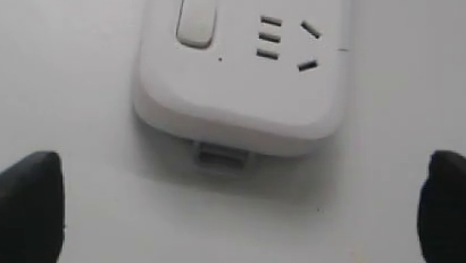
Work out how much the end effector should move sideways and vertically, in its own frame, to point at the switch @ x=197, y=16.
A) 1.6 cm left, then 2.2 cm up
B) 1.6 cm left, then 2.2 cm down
A)
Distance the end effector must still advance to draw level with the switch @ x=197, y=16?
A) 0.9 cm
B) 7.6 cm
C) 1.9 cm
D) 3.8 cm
B)
